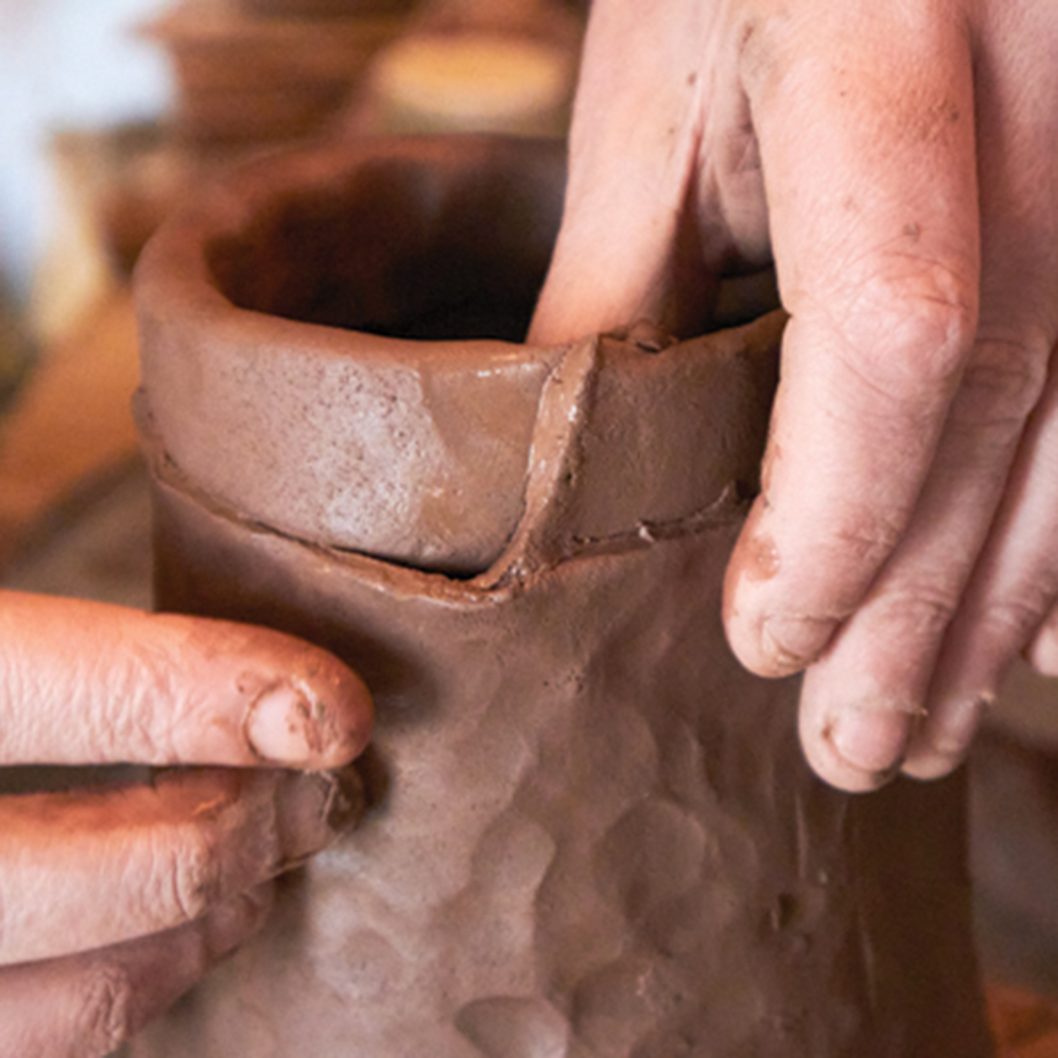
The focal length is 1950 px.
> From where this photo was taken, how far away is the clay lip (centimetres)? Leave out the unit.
19.5
